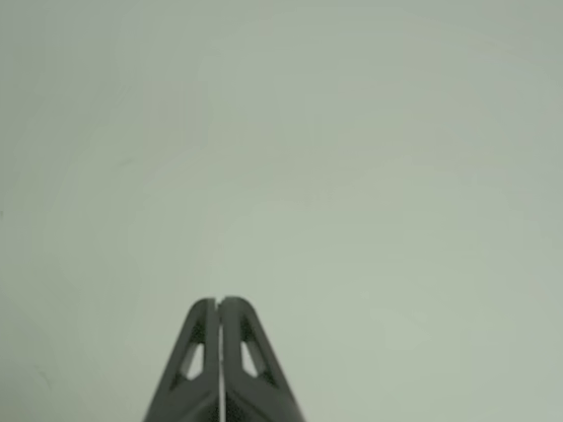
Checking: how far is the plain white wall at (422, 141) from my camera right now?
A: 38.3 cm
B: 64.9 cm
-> B
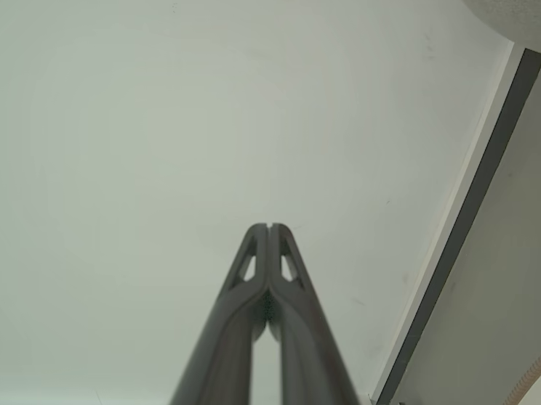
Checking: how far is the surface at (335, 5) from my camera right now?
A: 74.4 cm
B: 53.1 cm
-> B
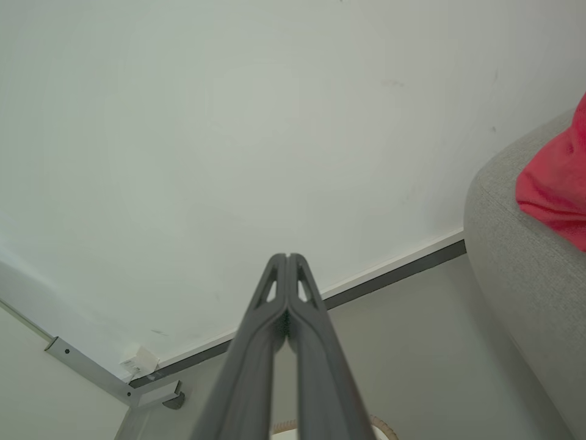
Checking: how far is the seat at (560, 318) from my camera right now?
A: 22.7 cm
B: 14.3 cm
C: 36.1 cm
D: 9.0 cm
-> A
